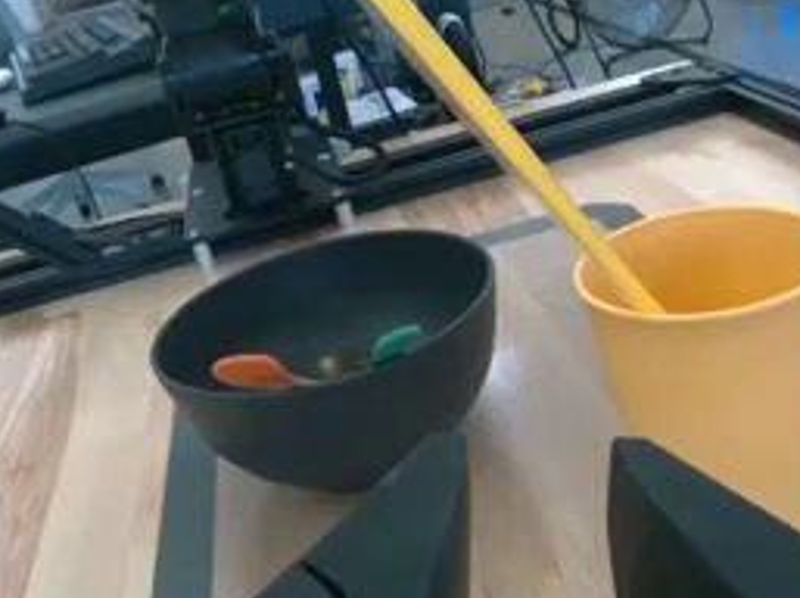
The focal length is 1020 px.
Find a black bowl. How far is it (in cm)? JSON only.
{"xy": [322, 437], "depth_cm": 37.2}
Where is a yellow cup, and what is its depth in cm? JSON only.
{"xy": [714, 362], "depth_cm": 28.5}
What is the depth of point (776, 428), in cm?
30.0
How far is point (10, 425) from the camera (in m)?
0.56
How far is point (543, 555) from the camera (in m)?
0.36
